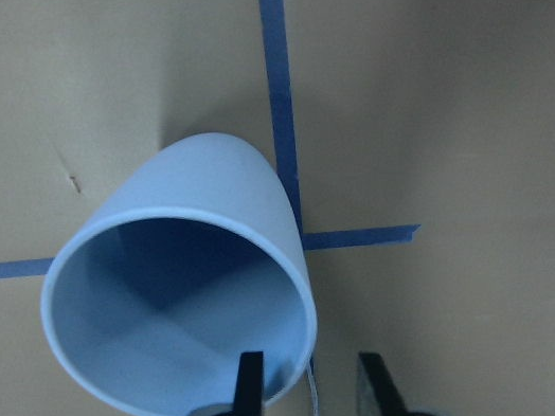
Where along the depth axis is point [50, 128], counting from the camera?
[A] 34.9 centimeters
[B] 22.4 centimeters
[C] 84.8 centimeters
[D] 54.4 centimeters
[B]
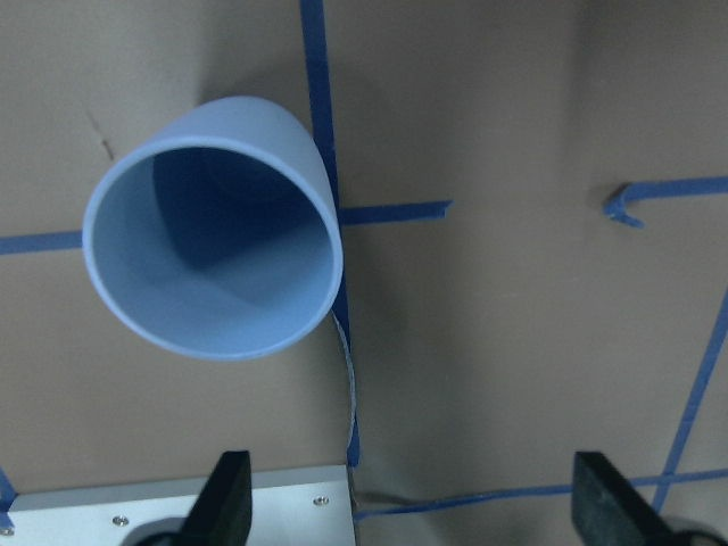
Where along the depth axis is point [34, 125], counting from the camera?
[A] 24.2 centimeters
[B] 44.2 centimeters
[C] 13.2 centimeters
[A]
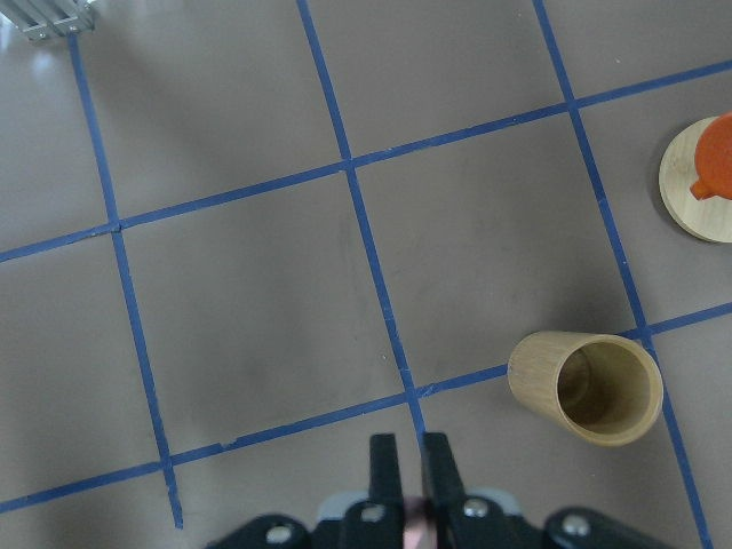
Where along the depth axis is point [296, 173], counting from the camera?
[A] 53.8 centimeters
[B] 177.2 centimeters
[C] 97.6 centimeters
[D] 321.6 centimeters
[A]
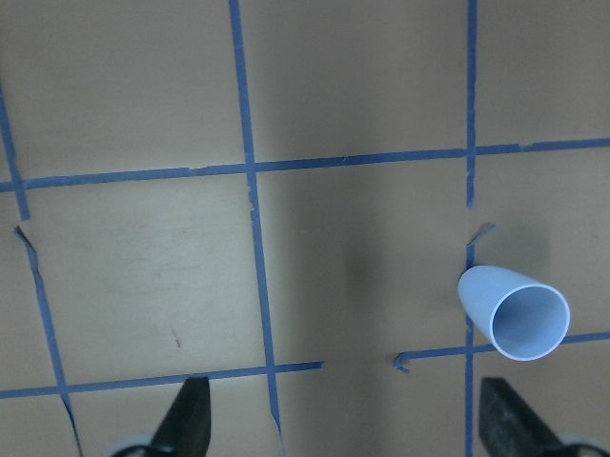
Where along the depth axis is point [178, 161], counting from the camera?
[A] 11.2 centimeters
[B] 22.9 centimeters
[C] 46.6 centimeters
[C]
